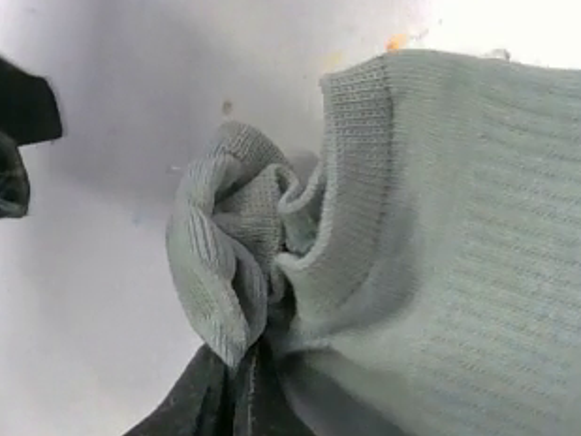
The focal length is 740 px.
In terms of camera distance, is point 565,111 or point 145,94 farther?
point 145,94

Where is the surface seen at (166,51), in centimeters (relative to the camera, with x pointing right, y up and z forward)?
(-3.0, 4.0, 18.2)

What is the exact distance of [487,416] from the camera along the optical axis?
0.12m

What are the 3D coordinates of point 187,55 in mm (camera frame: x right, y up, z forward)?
(-25, 38, 178)

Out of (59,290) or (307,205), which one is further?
(59,290)

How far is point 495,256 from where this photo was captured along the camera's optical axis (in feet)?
0.40

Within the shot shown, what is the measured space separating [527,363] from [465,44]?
0.184 ft

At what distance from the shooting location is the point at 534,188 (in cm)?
11.8

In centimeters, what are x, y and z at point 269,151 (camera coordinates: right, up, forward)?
(-0.4, 1.3, 14.9)

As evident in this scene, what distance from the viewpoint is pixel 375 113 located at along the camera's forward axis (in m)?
0.13

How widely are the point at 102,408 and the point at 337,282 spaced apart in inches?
3.72

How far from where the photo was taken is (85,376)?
7.85 inches

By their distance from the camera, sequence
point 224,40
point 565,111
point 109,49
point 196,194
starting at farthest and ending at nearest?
point 109,49 → point 224,40 → point 196,194 → point 565,111

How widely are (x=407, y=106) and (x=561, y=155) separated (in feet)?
0.09

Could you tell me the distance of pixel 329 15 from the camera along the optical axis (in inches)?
5.96

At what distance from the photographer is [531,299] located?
11.6 cm

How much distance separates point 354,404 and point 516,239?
0.04 meters

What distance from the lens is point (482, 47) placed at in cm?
13.1

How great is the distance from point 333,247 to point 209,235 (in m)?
0.02

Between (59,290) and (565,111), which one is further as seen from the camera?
(59,290)

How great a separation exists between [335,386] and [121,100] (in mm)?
97

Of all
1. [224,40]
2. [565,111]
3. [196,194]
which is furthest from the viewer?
[224,40]

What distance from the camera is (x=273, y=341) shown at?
144 mm
